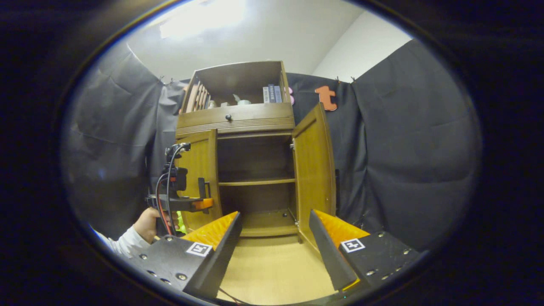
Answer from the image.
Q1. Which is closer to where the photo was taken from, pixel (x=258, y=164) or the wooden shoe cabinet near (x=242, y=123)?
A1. wooden shoe cabinet near (x=242, y=123)

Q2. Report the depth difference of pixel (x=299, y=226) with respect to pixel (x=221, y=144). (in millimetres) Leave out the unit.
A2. -166

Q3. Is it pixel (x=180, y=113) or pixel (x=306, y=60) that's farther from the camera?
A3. pixel (x=306, y=60)

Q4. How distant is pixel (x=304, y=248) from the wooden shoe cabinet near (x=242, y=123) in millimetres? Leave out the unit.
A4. 698

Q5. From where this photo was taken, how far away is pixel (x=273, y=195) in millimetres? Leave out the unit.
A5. 920

